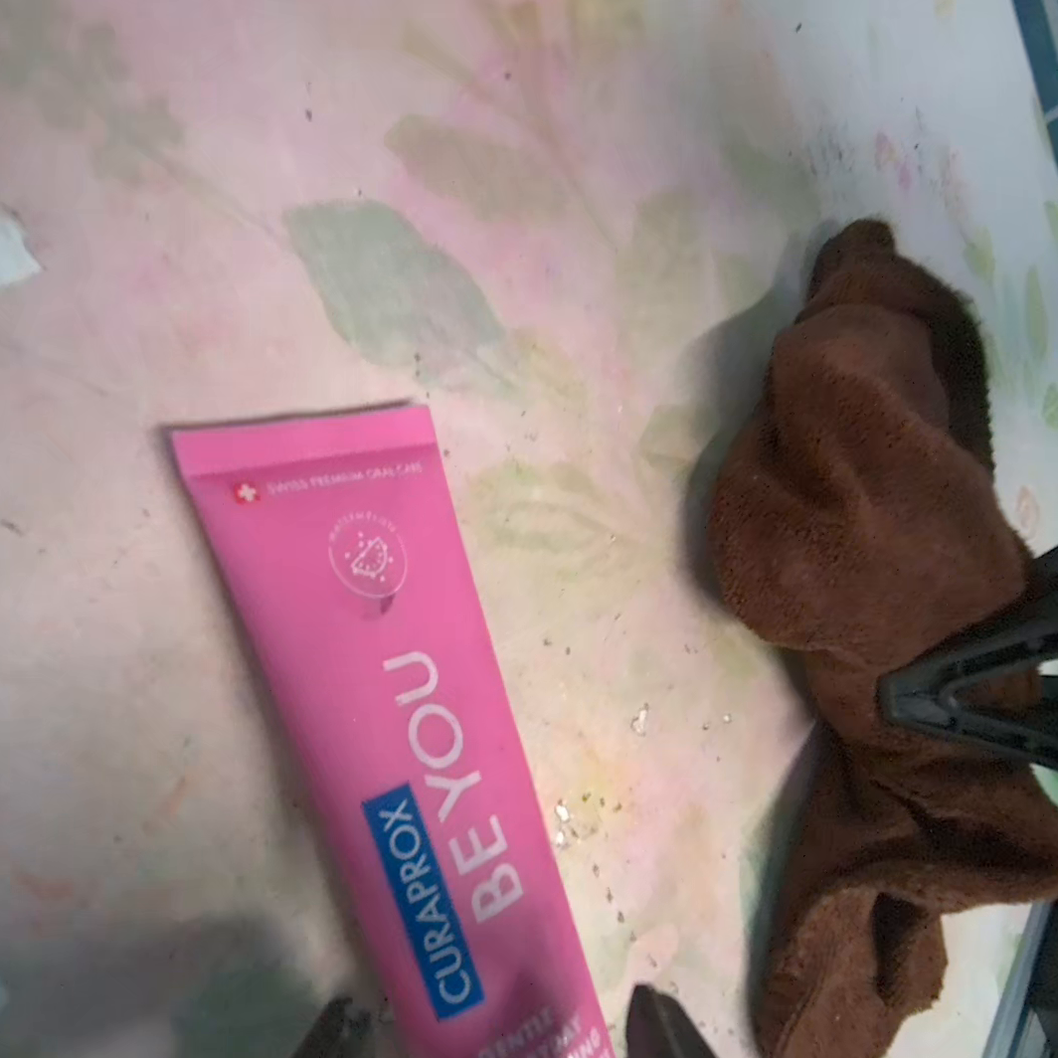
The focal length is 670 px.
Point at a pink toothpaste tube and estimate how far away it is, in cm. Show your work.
Position in the image: (323, 501)
Edge pixels: (322, 827), (527, 768)
Size in pixels = sqrt((527 - 322)^2 + (827 - 768)^2) = 213 px
True size: about 3.3 cm
Depth = focal length * true size / size in pixels = 670 * 3.3 / 213 = 10.4 cm
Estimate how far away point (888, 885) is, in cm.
16.1
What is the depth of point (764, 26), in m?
0.22
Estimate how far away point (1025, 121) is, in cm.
37.2
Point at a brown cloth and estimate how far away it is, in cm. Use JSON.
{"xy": [867, 551], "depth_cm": 14.8}
